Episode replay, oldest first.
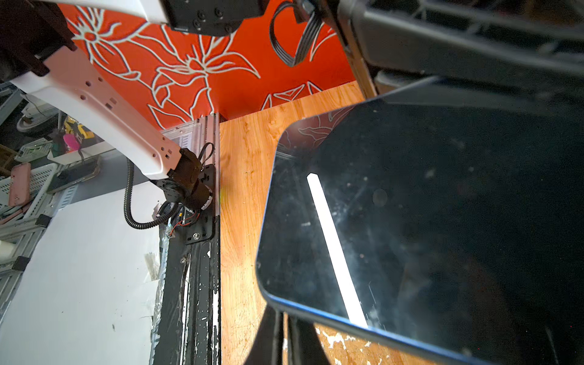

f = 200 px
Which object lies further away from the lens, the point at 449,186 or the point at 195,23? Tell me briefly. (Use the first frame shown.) That would be the point at 195,23.
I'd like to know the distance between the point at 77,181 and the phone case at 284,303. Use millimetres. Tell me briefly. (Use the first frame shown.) Around 869 millimetres, point to point.
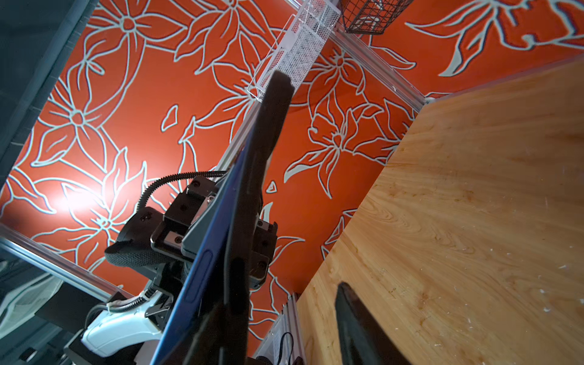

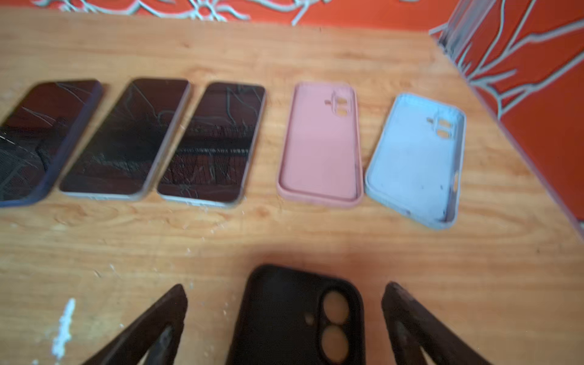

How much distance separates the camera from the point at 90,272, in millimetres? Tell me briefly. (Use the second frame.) Its depth is about 651 millimetres.
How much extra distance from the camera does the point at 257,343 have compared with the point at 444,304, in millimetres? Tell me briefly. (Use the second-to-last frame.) 431 millimetres more distance.
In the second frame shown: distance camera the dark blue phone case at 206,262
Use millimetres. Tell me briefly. Looks like 77 millimetres.
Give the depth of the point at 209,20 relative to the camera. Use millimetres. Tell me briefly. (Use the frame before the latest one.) About 603 millimetres.
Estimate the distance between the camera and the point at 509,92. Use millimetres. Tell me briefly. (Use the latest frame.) Maybe 299 millimetres.
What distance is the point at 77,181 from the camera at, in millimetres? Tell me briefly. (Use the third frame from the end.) Roughly 640 millimetres.
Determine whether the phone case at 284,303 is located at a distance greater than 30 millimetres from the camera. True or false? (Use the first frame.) true
